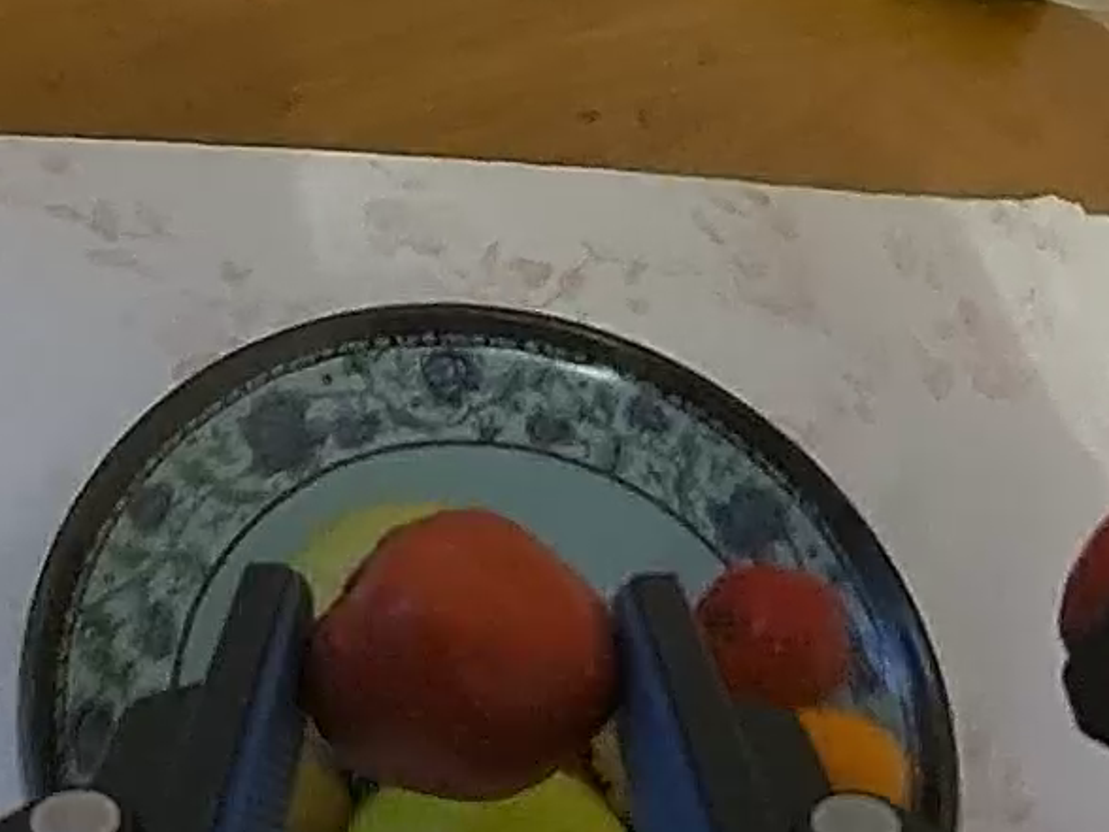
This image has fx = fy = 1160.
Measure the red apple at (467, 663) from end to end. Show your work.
True span ≈ 2.8 cm
Opposite edges: (380, 780), (553, 549)
Span in the image = √((553 - 380)² + (780 - 549)²) = 289 px
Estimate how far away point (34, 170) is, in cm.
27.4
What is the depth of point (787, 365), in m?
0.290
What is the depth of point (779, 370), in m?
0.288
